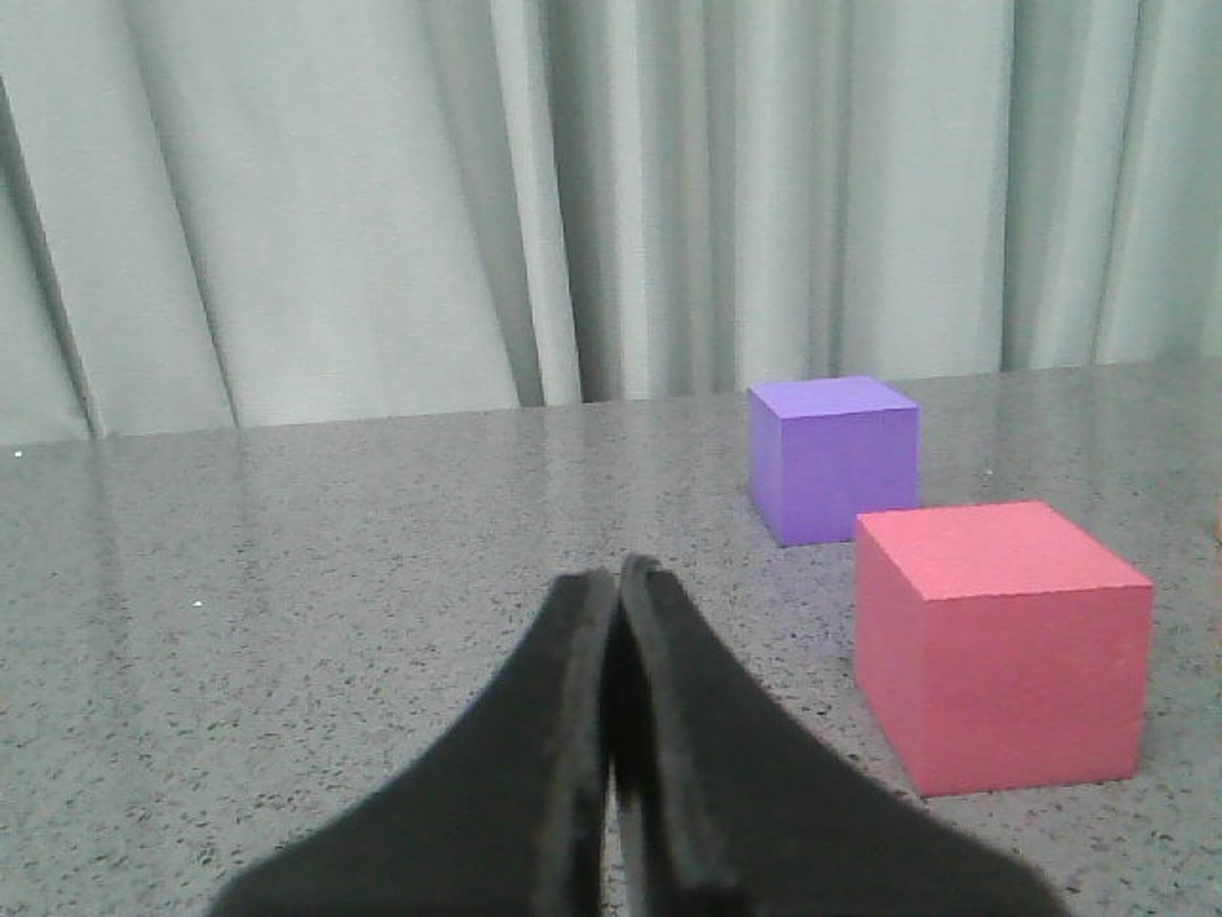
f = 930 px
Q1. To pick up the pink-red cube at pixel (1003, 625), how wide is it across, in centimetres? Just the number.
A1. 8.3

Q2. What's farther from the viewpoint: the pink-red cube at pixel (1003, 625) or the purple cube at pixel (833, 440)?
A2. purple cube

